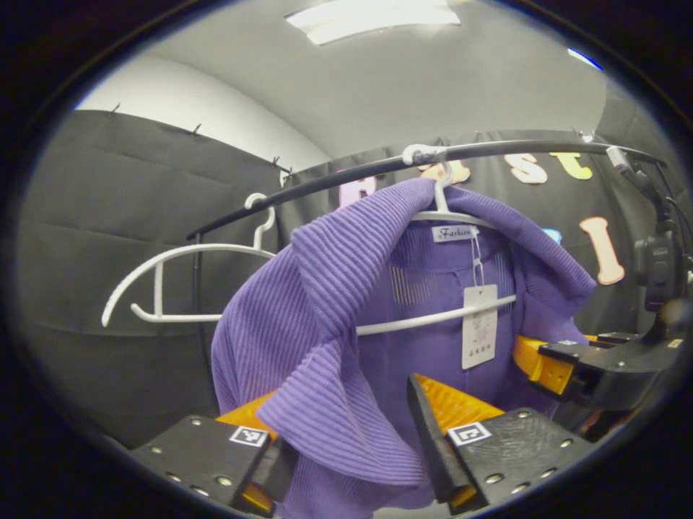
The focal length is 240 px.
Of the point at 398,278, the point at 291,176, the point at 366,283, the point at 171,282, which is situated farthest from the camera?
the point at 291,176

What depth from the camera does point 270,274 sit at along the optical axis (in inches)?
5.49

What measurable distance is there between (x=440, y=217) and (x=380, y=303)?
0.103m

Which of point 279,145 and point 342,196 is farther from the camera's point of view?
point 279,145

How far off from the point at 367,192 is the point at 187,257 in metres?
0.895

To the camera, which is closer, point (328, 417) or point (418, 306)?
point (328, 417)

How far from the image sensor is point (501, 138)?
80.7cm

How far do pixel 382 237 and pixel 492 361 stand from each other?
21.1cm

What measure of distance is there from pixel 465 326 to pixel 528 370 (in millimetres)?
93

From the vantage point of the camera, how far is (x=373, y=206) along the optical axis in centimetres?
11.9

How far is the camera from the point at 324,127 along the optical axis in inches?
85.85

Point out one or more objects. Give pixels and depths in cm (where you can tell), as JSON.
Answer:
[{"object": "purple ribbed sweater", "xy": [323, 317], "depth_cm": 8.2}, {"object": "black rail", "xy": [323, 184], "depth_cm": 28.7}, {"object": "empty white hanger", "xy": [159, 288]}]

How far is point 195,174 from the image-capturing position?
0.885 m

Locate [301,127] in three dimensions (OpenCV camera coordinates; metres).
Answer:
(-0.510, -1.672, 2.144)

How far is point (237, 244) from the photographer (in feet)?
3.406

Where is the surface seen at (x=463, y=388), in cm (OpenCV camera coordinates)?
(12.1, 15.3, 18.1)

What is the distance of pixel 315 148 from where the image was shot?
230.1 centimetres

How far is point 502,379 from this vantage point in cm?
17.8
